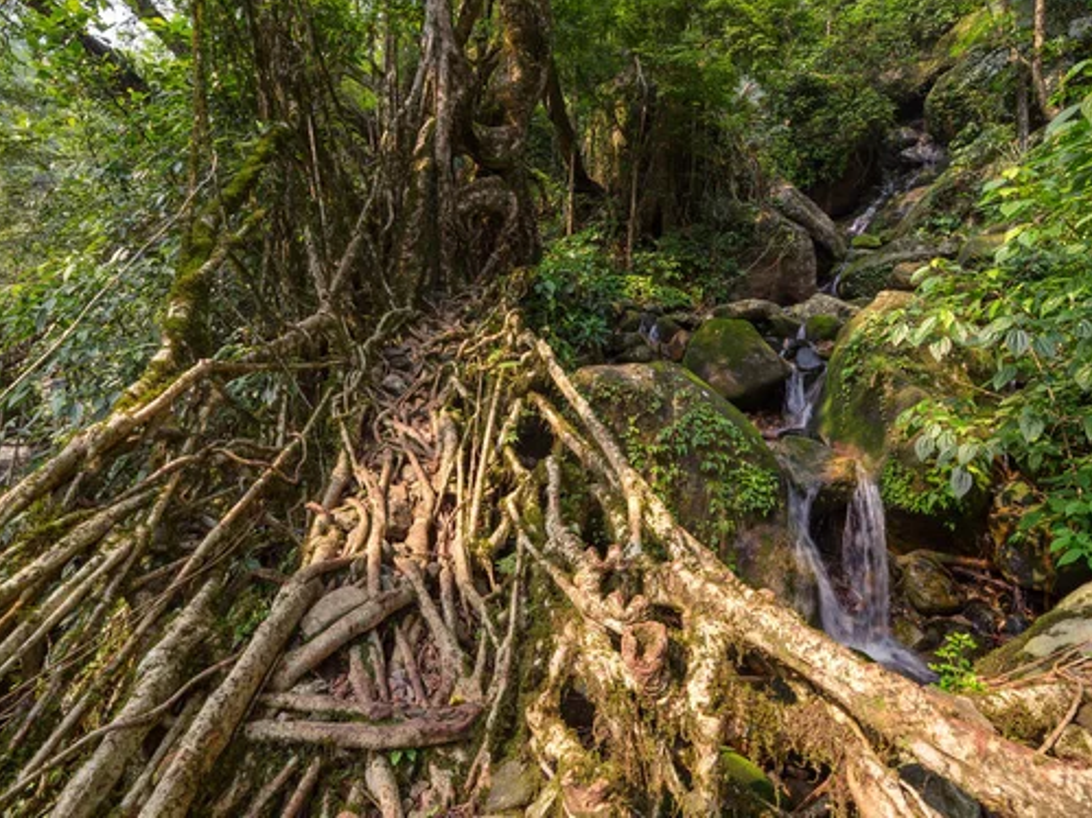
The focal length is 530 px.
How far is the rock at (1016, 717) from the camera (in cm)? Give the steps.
Edges: (974, 705), (1076, 696)
Actual size ≈ 28.0 cm
Size in pixels = √((1076 − 974)² + (705 − 696)²) = 102 px
Depth = focal length × actual size / size in pixels = 530 × 28.0 / 102 = 145.5 cm
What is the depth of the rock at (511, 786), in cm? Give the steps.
Edges: (488, 786), (538, 786)
Actual size ≈ 14.4 cm
Size in pixels = 538 − 488 = 50 px
Depth = focal length × actual size / size in pixels = 530 × 14.4 / 50 = 152.6 cm
